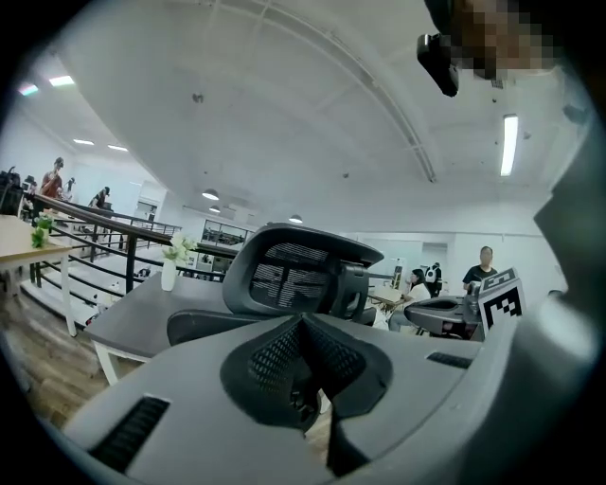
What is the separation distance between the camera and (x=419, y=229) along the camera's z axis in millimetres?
2604

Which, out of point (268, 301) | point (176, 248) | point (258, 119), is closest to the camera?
point (268, 301)

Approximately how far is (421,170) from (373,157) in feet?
3.50

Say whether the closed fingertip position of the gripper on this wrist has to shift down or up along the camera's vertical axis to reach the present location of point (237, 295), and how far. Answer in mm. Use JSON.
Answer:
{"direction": "down", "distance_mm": 35}

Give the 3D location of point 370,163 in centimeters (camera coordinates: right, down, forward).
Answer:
(153.5, -178.4, 281.3)

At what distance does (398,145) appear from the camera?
2079 millimetres

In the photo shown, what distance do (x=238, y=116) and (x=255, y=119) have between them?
33.7cm

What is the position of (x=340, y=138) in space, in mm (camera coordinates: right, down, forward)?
(729, -2009, 2369)

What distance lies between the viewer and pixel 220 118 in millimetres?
2034

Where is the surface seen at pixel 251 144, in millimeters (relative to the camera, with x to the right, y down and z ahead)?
(-1162, -2212, 2757)

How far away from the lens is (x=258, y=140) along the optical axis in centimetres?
265.1

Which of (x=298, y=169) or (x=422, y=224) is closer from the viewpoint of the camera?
(x=422, y=224)

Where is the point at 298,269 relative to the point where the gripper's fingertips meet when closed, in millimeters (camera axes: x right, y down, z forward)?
(-15, -7, 128)

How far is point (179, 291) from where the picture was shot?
62.6cm

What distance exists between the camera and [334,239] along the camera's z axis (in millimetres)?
220

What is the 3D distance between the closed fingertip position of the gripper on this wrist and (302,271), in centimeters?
13.0

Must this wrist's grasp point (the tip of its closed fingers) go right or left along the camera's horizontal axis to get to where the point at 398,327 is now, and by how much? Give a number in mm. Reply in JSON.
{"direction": "right", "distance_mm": 1427}

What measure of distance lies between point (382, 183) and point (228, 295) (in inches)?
166.37

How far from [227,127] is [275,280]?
349.1 centimetres

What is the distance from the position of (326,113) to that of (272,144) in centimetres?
136.9

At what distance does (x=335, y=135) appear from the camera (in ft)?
7.65

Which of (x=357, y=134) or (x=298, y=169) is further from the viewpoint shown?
(x=298, y=169)

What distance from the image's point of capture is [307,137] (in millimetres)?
2506

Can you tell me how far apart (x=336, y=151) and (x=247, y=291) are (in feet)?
10.88

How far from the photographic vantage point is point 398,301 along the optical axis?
1.61 m

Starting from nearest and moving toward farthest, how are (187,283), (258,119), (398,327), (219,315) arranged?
1. (219,315)
2. (187,283)
3. (398,327)
4. (258,119)

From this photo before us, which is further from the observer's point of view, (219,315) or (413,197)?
(413,197)
